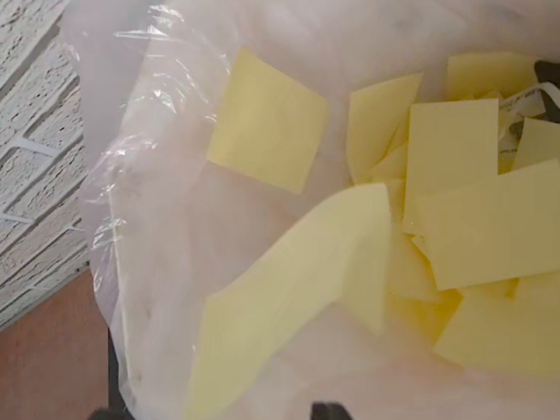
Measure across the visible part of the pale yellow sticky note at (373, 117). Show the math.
Physical size ≈ 6.0 cm
Opposite edges: (349, 171), (390, 80)
Size in pixels = sqrt((390 - 349)^2 + (171 - 80)^2) = 100 px
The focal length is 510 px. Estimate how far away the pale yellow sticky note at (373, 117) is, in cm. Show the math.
Depth = focal length * physical size / size in pixels = 510 * 6.0 / 100 = 30.6 cm
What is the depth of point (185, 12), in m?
0.229
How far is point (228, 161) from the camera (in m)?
0.239
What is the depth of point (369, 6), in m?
0.259
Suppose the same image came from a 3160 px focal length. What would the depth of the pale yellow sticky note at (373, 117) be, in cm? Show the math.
Depth = focal length * physical size / size in pixels = 3160 * 6.0 / 100 = 189.6 cm
